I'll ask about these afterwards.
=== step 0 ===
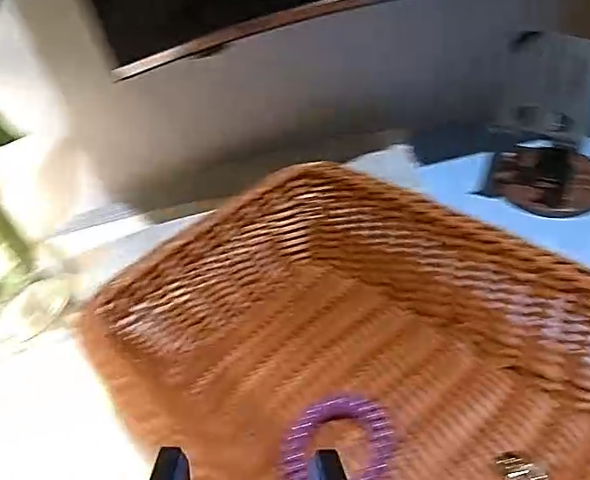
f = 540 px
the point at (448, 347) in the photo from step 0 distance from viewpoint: 0.27 m
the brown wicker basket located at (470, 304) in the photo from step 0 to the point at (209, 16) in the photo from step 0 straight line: 0.23 m
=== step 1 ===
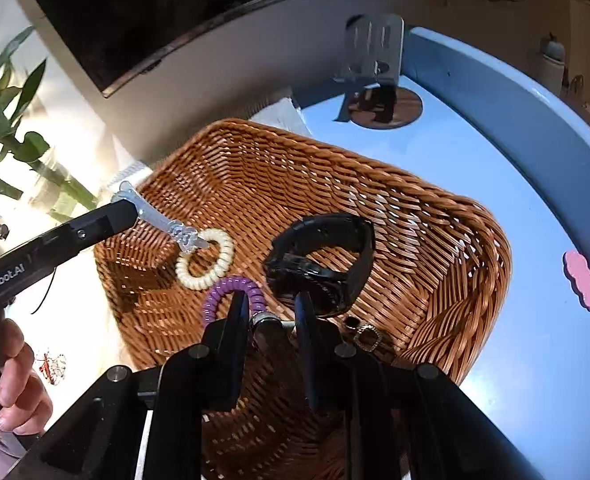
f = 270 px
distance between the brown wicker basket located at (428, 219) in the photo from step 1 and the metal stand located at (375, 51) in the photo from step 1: 0.20 m
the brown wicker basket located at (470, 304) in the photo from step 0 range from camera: 0.27 m
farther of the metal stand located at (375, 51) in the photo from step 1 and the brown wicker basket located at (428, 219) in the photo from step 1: the metal stand
